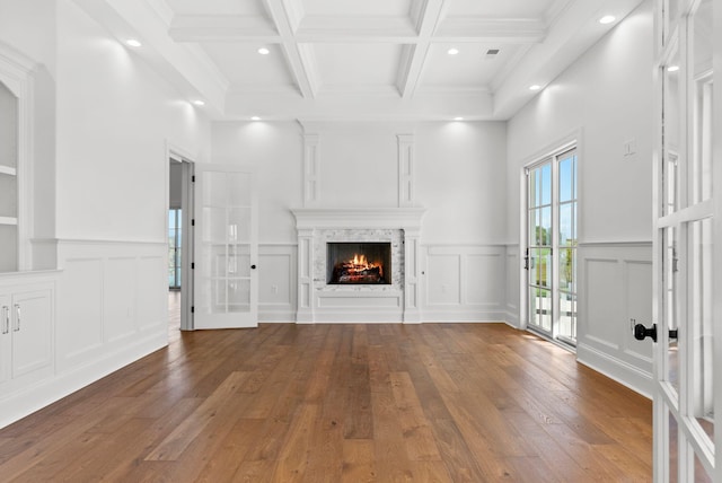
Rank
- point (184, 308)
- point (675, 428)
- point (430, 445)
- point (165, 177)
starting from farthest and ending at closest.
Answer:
point (184, 308) > point (165, 177) > point (430, 445) > point (675, 428)

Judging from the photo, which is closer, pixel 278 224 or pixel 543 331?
pixel 543 331

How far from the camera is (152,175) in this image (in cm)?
448

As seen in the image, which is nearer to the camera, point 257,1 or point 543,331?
point 257,1

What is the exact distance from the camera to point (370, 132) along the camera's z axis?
624 centimetres

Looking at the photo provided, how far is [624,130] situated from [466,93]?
2.79 m

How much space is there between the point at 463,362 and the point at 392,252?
2.50 meters

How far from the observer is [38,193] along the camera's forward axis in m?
3.07

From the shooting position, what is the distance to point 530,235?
18.5ft

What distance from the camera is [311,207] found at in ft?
20.3

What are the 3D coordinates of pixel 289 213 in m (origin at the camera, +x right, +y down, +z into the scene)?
(-1.01, -0.39, 6.23)

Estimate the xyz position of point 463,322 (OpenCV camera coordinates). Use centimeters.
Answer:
(143, 113, 618)

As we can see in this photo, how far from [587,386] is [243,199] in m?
4.43

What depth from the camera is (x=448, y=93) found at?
5.93 metres

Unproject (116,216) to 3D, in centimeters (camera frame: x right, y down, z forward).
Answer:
(-213, -22, 385)

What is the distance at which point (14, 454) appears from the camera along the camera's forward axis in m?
2.20

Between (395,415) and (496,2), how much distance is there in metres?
3.48

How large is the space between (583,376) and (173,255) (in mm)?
10036

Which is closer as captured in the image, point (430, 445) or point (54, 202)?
point (430, 445)

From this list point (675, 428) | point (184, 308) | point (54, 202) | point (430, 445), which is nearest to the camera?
point (675, 428)

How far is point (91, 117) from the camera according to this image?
350 centimetres

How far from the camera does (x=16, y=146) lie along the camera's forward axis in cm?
297

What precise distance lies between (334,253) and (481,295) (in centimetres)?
217
